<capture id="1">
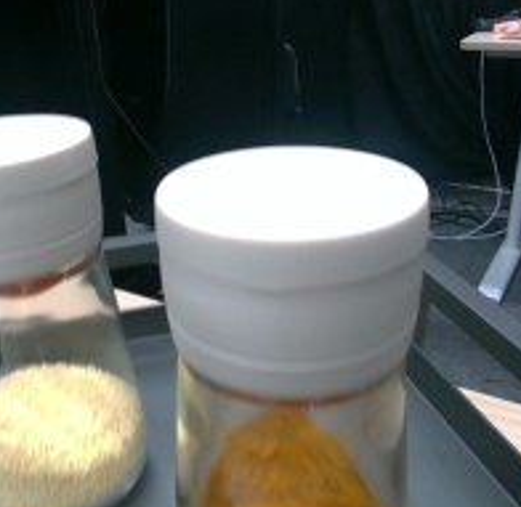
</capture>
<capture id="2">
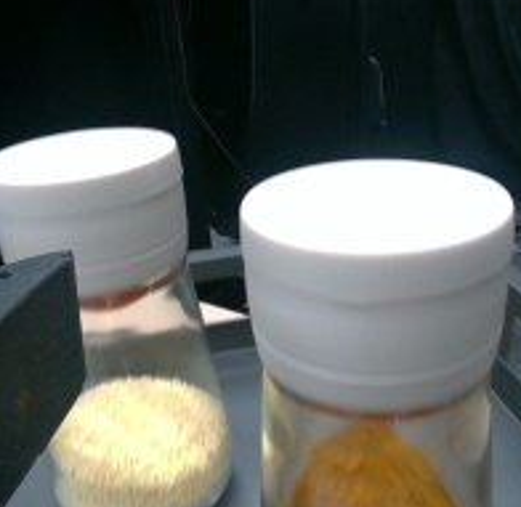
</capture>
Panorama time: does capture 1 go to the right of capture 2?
yes
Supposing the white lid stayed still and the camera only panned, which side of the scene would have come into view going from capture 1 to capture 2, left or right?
left
